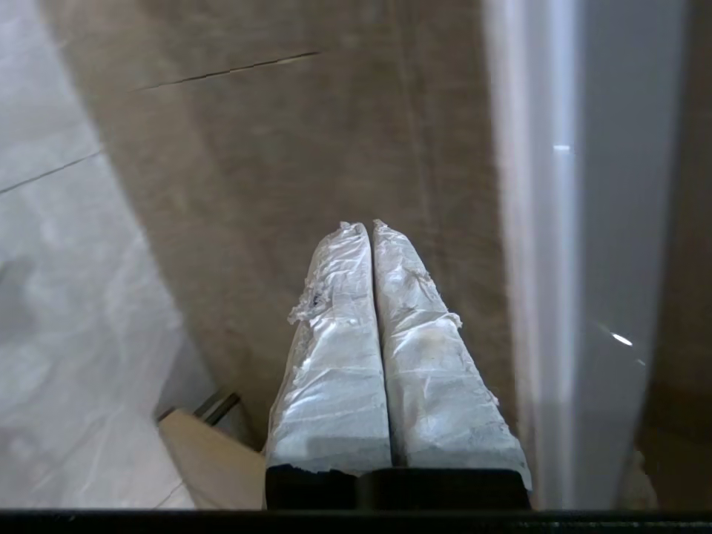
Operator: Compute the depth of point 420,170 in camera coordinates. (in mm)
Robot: 392 millimetres
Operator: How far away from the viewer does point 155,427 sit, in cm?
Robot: 81.0 centimetres
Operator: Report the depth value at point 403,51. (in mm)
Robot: 350 millimetres
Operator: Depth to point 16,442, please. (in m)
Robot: 0.639 metres
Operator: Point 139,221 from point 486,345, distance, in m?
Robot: 0.561 metres
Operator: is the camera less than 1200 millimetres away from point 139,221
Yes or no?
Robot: Yes
